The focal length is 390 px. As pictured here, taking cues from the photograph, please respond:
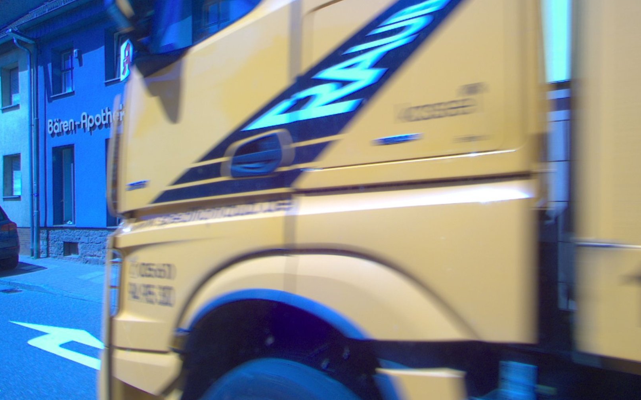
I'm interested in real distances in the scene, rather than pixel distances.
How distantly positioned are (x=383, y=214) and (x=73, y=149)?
1281 centimetres

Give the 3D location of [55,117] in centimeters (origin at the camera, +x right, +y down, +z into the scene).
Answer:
(-731, -219, 1089)

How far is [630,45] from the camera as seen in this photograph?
1.17 m

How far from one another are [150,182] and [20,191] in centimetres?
1353

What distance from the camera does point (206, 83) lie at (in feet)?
5.77

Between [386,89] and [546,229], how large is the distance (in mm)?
723

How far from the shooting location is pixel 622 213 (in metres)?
1.18

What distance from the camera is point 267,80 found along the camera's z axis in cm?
133

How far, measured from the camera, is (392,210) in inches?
61.2

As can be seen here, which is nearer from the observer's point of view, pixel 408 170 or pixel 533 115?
pixel 533 115

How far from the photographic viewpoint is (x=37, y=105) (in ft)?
36.2

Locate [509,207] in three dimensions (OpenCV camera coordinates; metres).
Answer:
(0.68, 0.02, 1.37)

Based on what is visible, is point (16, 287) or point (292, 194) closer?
point (292, 194)

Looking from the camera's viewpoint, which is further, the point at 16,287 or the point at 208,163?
the point at 16,287

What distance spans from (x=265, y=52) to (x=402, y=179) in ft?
2.28

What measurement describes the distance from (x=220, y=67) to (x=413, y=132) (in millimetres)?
805

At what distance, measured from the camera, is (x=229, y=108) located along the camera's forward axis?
1.50 metres

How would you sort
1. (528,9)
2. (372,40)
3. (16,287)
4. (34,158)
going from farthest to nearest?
(34,158) → (16,287) → (372,40) → (528,9)

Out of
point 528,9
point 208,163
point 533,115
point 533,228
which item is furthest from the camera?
point 208,163

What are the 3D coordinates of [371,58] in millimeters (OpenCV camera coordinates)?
(177, -472, 1344)

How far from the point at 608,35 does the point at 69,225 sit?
40.0 ft

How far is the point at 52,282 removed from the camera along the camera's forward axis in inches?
308

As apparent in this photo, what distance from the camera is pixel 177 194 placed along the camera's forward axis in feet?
5.89
